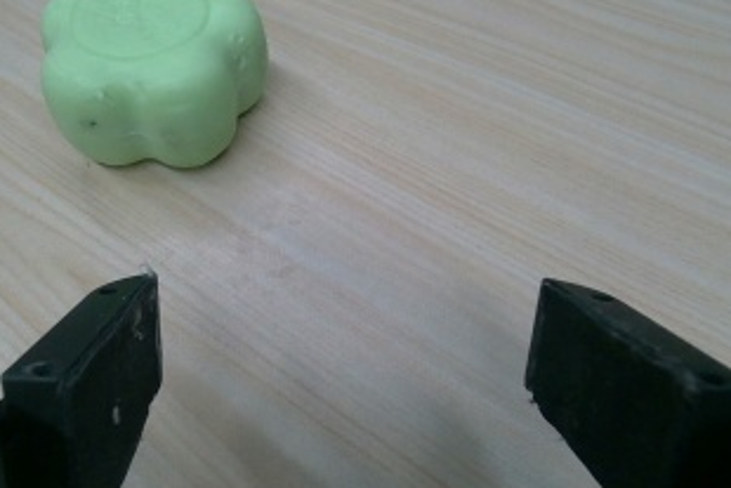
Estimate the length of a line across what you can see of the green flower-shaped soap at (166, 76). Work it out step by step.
Actual span ~ 6.1 cm
Edge pixels: (43, 76), (265, 76)
Apparent span = 265 - 43 = 222 px
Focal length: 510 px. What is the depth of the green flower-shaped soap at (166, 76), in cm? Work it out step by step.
Distance from the camera = focal length * actual span / apparent span = 510 * 6.1 / 222 = 14.0 cm
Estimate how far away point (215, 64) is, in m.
0.133
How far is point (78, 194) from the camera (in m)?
0.154
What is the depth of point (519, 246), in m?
0.143
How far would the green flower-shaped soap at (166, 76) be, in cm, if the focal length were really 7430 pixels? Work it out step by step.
Distance from the camera = focal length * actual span / apparent span = 7430 * 6.1 / 222 = 204.2 cm
